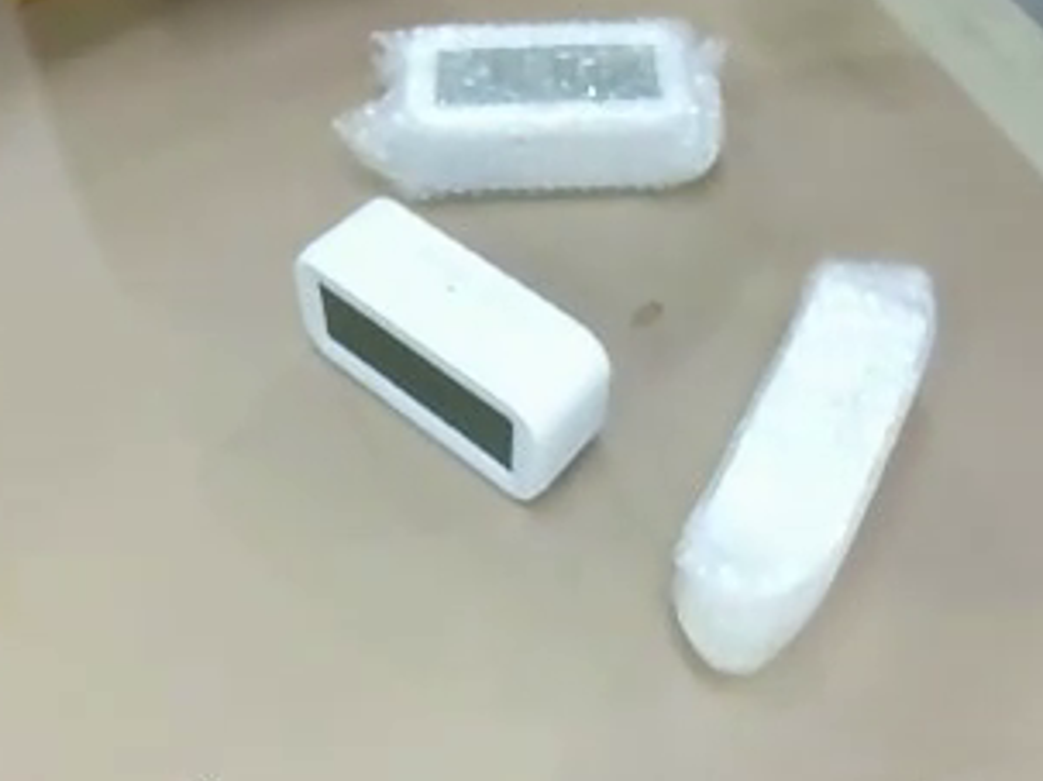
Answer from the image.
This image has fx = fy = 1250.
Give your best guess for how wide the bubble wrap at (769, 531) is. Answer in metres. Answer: About 0.056 m
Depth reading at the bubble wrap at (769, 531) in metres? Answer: About 0.429 m
